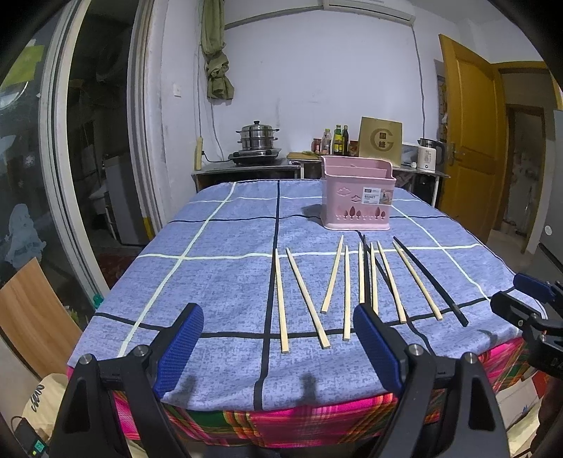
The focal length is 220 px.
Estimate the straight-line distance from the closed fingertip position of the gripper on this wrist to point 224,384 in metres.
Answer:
0.100

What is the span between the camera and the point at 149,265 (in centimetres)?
32.8

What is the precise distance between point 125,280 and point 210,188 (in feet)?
1.756

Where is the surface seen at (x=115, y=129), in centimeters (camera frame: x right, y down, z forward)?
(-189.2, -135.7, 167.6)

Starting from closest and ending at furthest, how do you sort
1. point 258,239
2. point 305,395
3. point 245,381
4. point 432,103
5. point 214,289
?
point 305,395 → point 245,381 → point 214,289 → point 258,239 → point 432,103

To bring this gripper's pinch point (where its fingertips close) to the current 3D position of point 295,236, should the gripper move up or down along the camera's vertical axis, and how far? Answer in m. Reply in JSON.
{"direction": "up", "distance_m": 0.053}

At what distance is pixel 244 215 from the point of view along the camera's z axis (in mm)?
507

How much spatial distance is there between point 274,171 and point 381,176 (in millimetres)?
1076

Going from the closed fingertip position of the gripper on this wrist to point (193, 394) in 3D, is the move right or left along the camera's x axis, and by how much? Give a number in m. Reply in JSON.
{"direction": "left", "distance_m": 0.073}

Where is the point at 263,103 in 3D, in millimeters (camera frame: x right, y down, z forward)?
(-129, -1193, 1516)

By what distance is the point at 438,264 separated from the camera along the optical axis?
0.298 meters

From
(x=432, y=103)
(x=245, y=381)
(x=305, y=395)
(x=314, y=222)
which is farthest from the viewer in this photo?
(x=432, y=103)

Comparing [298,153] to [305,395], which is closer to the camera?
[305,395]

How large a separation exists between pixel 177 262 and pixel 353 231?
332mm

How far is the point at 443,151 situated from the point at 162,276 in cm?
172.6

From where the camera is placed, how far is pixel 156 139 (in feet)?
3.248

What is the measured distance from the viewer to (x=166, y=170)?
1.103 m

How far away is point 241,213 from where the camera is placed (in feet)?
1.697

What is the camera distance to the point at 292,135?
1.625m

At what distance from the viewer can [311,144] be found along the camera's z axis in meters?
1.644

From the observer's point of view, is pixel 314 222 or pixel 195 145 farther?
pixel 195 145

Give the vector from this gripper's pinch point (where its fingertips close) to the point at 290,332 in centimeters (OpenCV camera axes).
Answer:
(1.2, 5.5, 8.4)

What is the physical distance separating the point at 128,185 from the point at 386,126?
6.388 feet

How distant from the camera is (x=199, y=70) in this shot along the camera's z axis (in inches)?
45.24

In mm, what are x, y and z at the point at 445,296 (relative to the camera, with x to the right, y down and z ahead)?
(234, 70, 232)

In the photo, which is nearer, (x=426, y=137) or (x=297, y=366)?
(x=297, y=366)

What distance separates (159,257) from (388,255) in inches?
15.87
